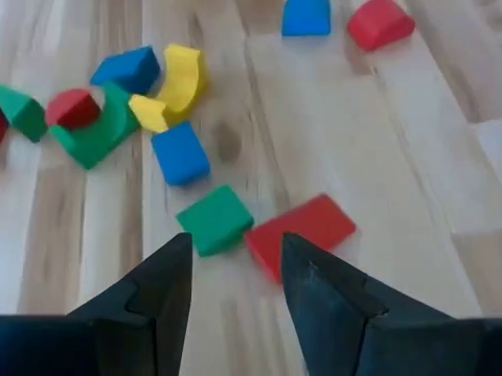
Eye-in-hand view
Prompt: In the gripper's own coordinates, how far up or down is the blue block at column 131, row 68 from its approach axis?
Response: up 0.056m

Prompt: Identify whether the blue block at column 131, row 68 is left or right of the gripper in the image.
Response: left

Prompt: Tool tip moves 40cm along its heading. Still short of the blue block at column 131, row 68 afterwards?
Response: no

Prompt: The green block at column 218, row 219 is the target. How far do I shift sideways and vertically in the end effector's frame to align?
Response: left 0.005m / down 0.027m

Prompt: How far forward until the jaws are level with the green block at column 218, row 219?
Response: 0.082m

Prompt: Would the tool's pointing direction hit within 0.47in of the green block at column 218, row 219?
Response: no

